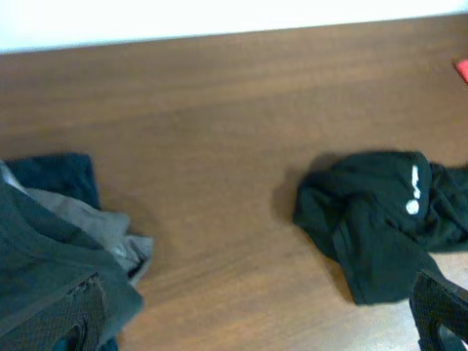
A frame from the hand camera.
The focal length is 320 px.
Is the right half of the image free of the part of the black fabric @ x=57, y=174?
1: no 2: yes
2
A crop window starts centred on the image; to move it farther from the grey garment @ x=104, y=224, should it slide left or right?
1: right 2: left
1
